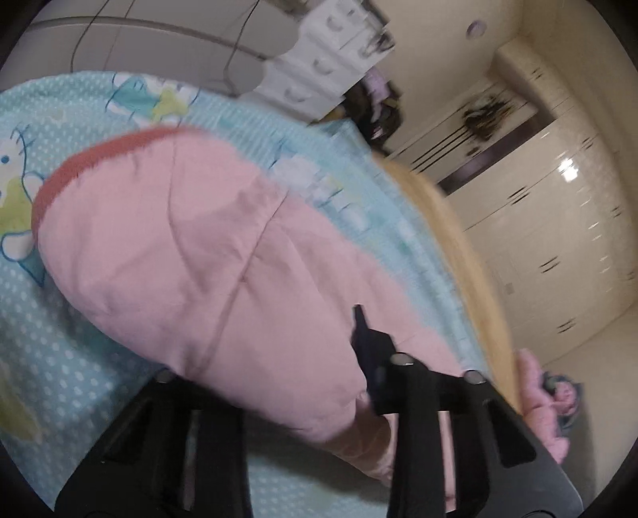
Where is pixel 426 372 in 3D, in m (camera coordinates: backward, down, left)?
(-0.071, 0.041, -0.037)

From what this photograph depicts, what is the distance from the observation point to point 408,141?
9.526 ft

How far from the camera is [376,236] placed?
1.060 feet

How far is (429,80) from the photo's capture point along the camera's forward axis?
1.802 m

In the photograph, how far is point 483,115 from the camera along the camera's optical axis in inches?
79.35

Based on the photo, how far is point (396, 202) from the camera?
482 mm

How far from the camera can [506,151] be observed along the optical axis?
72.11 inches

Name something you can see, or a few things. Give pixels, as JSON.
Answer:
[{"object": "pink sleeve", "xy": [199, 259]}]

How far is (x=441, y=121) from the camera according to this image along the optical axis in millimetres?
2550

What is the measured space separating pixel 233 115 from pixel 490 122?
116.83 inches

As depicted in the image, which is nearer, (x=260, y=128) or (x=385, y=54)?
(x=260, y=128)

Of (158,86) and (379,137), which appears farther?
(379,137)

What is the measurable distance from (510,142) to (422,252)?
2.576m

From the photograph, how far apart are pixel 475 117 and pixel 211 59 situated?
2827 mm

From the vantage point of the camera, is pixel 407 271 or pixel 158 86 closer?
pixel 158 86

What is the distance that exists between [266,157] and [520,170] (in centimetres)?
267.4

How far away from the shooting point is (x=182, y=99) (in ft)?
0.754

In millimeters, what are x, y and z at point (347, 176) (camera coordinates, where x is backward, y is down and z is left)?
(-360, -119, -44)
